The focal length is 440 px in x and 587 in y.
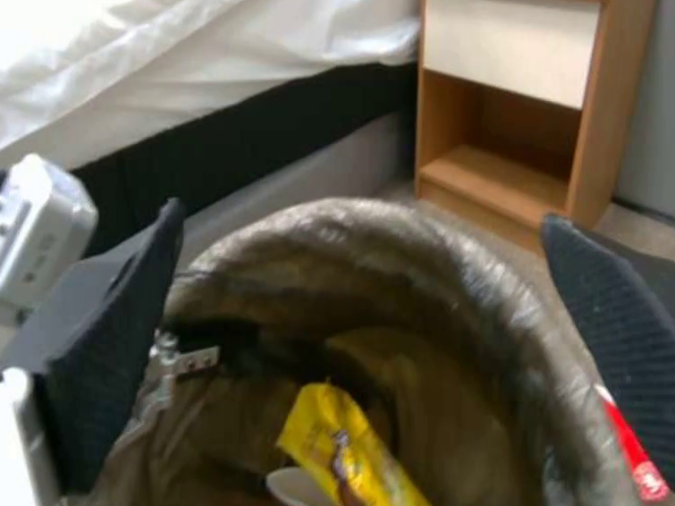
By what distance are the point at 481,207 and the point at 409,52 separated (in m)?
0.320

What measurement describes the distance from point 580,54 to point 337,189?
53.0 centimetres

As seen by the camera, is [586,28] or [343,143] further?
[343,143]

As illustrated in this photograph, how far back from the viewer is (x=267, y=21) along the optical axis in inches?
29.23

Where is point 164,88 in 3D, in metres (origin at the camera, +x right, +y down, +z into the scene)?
(-0.265, -0.189, 0.654)

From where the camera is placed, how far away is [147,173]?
2.277ft

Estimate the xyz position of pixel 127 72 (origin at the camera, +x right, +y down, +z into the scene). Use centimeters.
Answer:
(-29.1, -18.7, 59.1)

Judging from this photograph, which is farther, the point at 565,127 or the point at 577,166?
the point at 565,127

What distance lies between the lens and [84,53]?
549mm

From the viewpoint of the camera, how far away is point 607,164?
948mm

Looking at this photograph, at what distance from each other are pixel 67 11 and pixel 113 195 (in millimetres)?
210

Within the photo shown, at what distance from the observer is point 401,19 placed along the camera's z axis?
3.142 ft

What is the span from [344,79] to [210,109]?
321 millimetres

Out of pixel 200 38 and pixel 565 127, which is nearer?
pixel 200 38

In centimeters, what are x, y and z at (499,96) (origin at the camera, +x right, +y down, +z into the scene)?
(45.1, -32.9, 120.9)

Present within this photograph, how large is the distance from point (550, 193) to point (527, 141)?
216 millimetres

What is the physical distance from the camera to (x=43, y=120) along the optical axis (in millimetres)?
541

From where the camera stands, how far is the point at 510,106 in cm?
119.7

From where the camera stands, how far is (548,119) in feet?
3.728

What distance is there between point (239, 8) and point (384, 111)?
45.3cm

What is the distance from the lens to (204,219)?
77.9 centimetres
